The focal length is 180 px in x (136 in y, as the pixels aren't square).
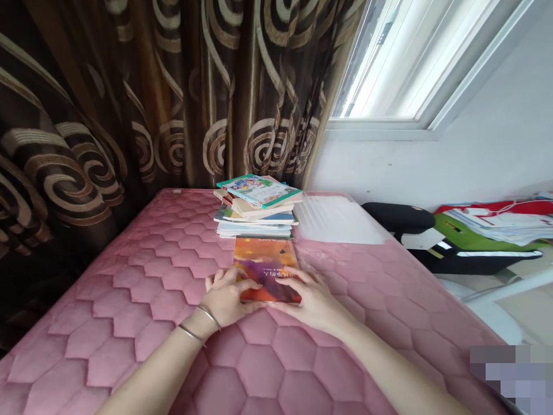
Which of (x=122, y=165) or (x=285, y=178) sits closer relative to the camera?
(x=122, y=165)

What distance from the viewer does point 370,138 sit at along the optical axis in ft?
2.967

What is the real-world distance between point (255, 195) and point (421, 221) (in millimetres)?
916

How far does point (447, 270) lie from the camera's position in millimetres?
1398

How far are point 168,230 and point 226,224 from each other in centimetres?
18.9

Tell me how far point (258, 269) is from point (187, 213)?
365mm

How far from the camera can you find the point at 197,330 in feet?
0.789

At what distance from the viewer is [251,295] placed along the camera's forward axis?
0.353 m

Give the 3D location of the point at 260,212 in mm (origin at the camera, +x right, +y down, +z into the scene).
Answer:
(-46, 17, 466)

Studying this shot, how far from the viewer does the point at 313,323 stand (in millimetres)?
305

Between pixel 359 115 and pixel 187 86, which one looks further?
pixel 359 115

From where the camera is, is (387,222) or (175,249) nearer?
(175,249)

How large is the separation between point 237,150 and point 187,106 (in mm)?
255

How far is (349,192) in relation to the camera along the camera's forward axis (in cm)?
111.2

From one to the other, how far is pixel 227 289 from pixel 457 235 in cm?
151.2

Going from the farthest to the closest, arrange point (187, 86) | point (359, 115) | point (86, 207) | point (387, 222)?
point (359, 115), point (387, 222), point (187, 86), point (86, 207)

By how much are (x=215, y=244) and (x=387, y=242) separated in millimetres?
475

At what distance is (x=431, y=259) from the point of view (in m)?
1.365

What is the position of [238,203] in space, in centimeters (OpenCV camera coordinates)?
(-10.6, -1.3, 48.6)

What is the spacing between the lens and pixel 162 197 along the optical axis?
653mm

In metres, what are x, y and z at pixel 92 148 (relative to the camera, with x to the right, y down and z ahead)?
(-0.397, -0.171, 0.311)

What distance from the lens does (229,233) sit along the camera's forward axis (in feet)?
1.684

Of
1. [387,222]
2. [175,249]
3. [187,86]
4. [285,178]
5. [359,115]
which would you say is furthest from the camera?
[359,115]
